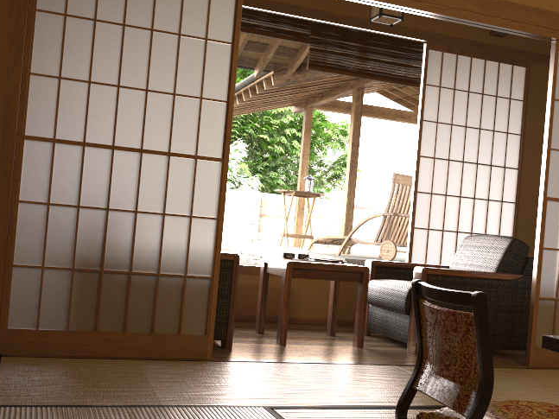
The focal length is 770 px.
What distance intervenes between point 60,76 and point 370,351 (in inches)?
91.7

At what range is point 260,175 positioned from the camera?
1880 cm

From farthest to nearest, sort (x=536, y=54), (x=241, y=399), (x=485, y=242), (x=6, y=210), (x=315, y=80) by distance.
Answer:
1. (x=315, y=80)
2. (x=536, y=54)
3. (x=485, y=242)
4. (x=6, y=210)
5. (x=241, y=399)

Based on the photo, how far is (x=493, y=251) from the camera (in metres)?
5.00

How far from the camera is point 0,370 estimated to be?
3.21m

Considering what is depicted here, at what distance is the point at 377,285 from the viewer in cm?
510

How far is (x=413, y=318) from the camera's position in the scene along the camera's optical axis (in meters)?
4.62

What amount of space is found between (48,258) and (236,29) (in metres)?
3.51

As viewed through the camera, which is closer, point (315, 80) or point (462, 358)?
point (462, 358)

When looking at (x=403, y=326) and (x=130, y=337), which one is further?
(x=403, y=326)

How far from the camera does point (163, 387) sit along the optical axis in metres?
3.11

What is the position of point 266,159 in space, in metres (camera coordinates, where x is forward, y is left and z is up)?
(19.18, 0.31, 1.25)

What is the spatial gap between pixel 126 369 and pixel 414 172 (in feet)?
10.8

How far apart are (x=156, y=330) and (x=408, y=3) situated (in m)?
3.57

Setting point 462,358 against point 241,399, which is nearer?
point 462,358

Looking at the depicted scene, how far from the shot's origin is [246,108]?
9992 millimetres

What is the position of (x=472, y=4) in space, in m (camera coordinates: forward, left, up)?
(4.25, -1.08, 1.14)

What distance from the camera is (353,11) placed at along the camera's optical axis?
586 cm

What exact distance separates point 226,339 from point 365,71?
2.69 m

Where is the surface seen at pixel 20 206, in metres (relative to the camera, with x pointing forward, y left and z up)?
(6.39, 2.11, 0.02)

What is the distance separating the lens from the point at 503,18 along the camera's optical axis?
14.2 ft

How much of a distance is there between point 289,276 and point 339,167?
1684 centimetres

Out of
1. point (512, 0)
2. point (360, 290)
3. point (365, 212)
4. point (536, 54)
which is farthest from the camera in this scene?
point (365, 212)
